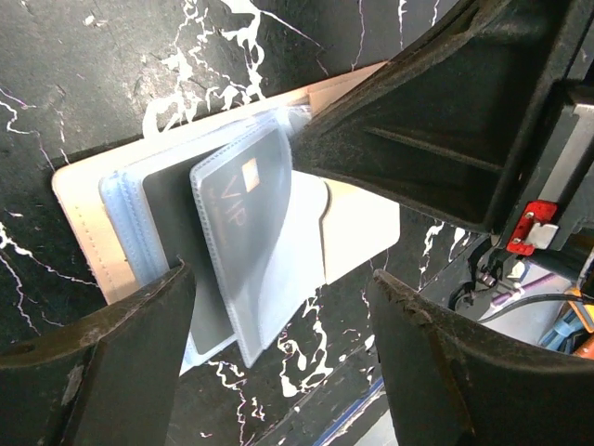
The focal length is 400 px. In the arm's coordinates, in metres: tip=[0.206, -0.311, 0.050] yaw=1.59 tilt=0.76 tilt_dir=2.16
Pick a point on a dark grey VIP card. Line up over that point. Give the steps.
Dark grey VIP card: at (167, 183)
Where the gripper would land: (252, 255)
Error right in the picture ≈ -0.027 m
Error up in the picture ≈ 0.036 m
Picture right, in the arm's axes = (cos(yaw), sin(yaw)) = (cos(1.59), sin(1.59)) = (-0.019, 1.000)
Picture up, in the arm's axes = (-sin(yaw), cos(yaw)) = (-1.000, -0.019)
Move = error right × picture right + error up × picture up = -0.027 × (-0.019, 1.000) + 0.036 × (-1.000, -0.019) = (-0.035, -0.028) m
New position = tip + move = (0.206, -0.311) + (-0.035, -0.028) = (0.171, -0.339) m
Distance to move = √((-0.035)² + (-0.028)²) = 0.045 m
Lined up to begin with (within 0.02 m)? 0.045 ≥ 0.02, so no
